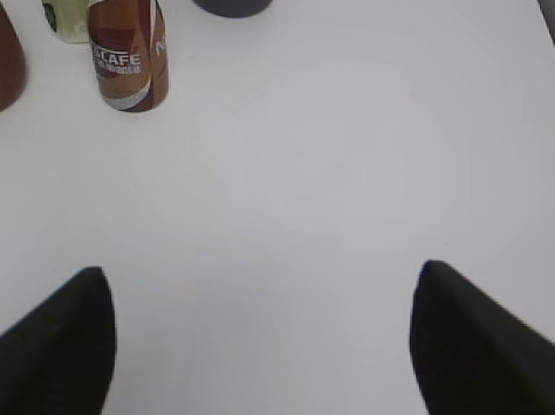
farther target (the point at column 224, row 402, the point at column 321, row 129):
the point at column 321, row 129
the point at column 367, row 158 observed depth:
45.7 centimeters
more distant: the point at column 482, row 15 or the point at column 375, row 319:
the point at column 482, row 15
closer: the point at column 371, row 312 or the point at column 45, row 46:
the point at column 371, row 312
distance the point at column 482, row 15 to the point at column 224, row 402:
46.1 centimeters
